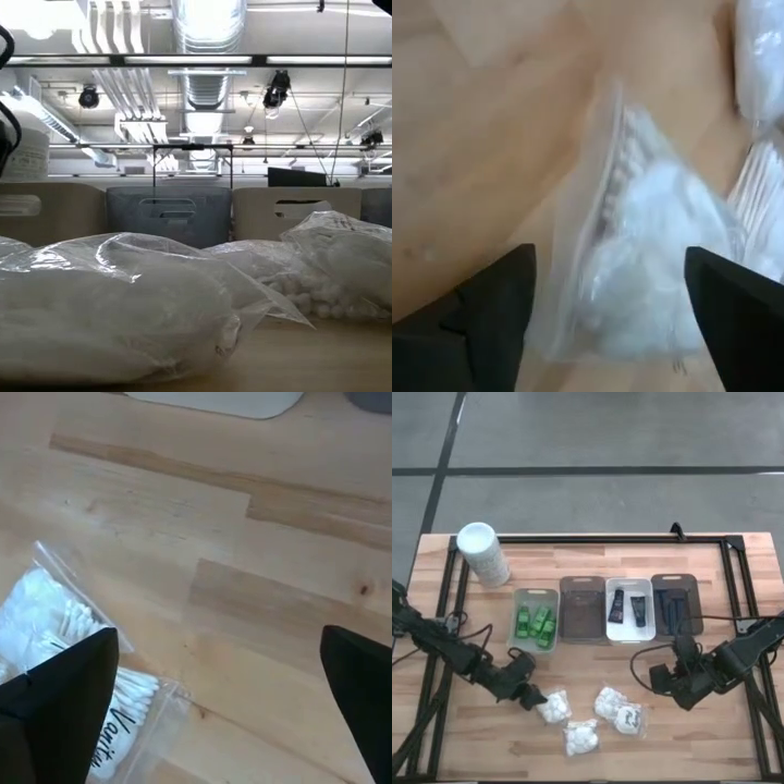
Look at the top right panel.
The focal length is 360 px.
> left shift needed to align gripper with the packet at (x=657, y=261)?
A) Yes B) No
B)
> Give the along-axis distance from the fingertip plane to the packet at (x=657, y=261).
15 millimetres
